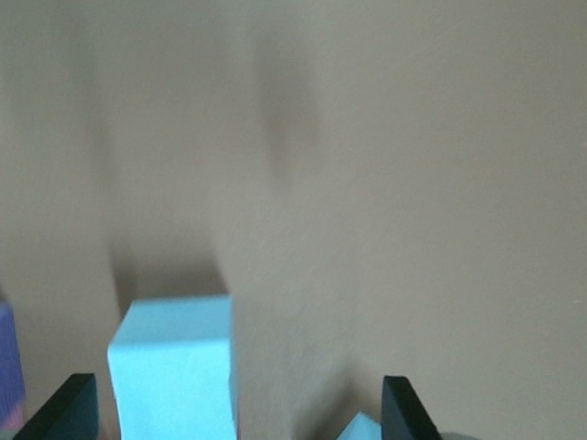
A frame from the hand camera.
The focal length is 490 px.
camera distance: the spot at pixel (204, 45) less than the spot at pixel (432, 305)? Answer yes or no. Yes
Which is farther out, the spot at pixel (194, 359) or the spot at pixel (15, 104)? Reply in plain English. Of the spot at pixel (194, 359) and the spot at pixel (15, 104), the one with the larger depth is the spot at pixel (15, 104).
The spot at pixel (220, 208) is how far from the camera (cm)? Reply in plain English. The spot at pixel (220, 208) is at a depth of 27.7 cm.
camera to the spot at pixel (254, 229) distance pls
Answer in cm. Reply in plain English. In this image, the depth of the spot at pixel (254, 229) is roughly 28.2 cm.
